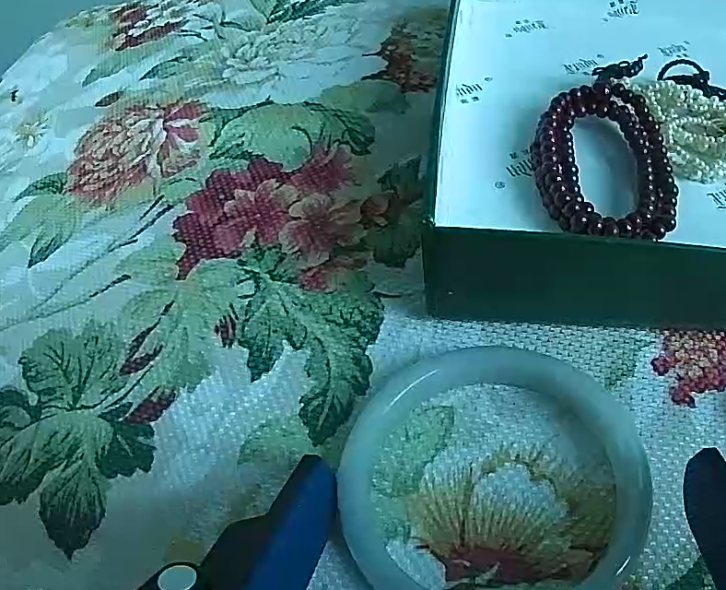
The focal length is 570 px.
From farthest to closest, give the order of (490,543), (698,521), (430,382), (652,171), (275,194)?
(275,194)
(652,171)
(430,382)
(490,543)
(698,521)

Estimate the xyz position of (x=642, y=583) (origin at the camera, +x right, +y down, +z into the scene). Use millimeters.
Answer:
(58, 64, 102)

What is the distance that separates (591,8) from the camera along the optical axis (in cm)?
25.1

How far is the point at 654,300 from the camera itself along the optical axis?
0.422 ft

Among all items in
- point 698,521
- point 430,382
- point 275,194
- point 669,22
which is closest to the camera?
point 698,521

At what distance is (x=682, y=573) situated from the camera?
0.101 metres

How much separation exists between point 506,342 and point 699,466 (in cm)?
6.2

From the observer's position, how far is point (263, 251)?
0.570ft

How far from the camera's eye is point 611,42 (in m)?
0.233

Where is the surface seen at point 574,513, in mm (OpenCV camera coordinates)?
(46, 50, 114)

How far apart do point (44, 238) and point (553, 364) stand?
0.188m

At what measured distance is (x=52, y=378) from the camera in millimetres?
157

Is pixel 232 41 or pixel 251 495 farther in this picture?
pixel 232 41

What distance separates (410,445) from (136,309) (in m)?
0.095

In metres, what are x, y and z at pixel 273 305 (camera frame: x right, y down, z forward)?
(-0.026, 0.003, 0.161)

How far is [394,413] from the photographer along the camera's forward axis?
0.434 ft

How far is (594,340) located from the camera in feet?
0.461

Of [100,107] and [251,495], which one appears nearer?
[251,495]

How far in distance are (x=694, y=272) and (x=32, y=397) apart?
18.9cm

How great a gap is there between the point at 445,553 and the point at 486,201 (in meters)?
0.106

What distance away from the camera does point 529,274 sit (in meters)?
0.128

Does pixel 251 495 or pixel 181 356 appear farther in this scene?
pixel 181 356
